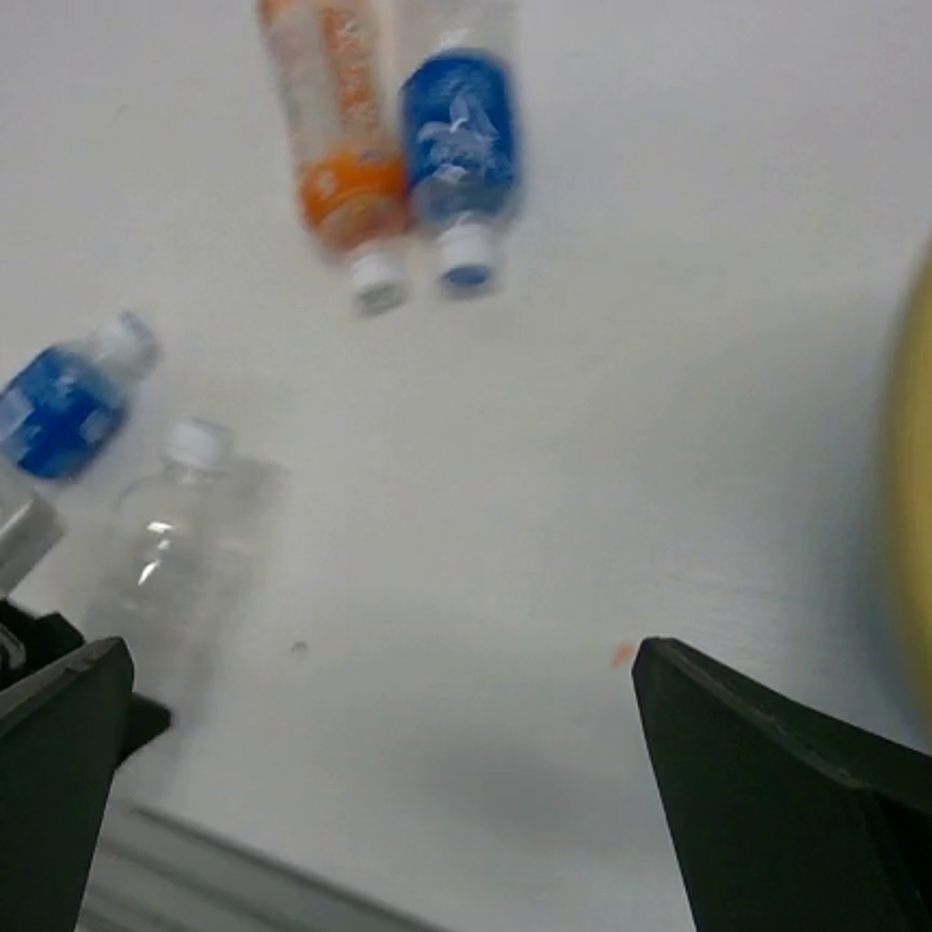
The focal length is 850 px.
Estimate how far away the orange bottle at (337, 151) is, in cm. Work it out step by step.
True span ≈ 6.1 cm
Edge pixels: (295, 160), (395, 139)
Span in pixels = √((395 − 295)² + (160 − 139)²) = 102 px
Distance from the camera = focal length × true span / span in pixels = 850 × 6.1 / 102 = 50.8 cm
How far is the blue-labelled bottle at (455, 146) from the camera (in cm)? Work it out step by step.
True span ≈ 6.2 cm
Edge pixels: (405, 149), (517, 143)
Span in pixels = √((517 − 405)² + (149 − 143)²) = 112 px
Distance from the camera = focal length × true span / span in pixels = 850 × 6.2 / 112 = 47.1 cm
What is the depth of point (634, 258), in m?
0.462
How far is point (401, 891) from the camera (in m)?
0.442
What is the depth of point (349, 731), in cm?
47.0
